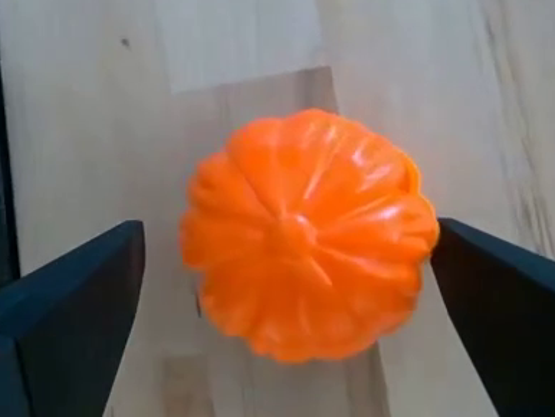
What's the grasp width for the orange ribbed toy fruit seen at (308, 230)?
4.8 cm

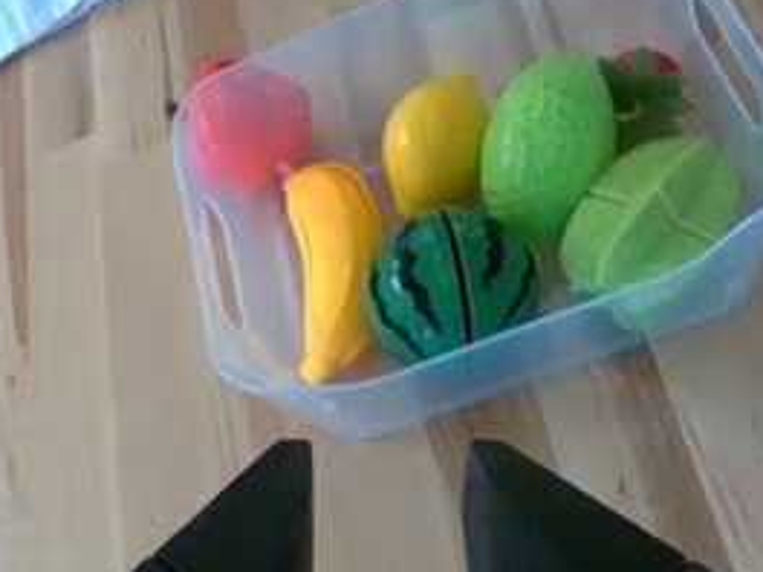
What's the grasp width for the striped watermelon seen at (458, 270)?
6.0 cm

